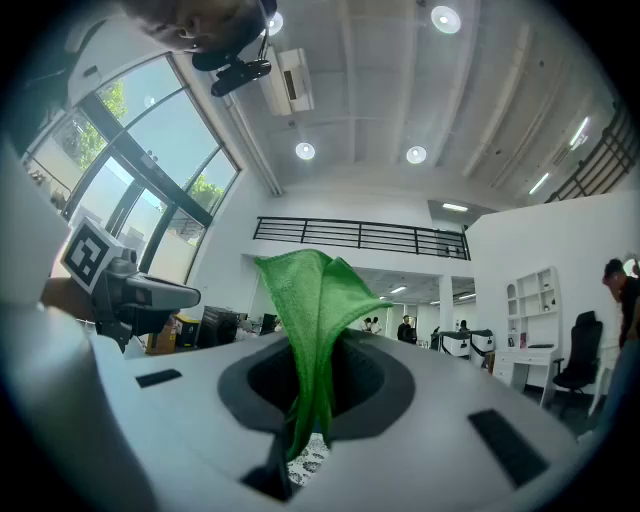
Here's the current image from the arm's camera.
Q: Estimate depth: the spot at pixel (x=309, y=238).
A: 12.9 feet
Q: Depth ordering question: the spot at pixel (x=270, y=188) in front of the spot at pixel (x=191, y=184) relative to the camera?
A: No
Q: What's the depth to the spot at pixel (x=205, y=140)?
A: 7.9 feet
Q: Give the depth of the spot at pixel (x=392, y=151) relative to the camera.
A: 13.1 feet
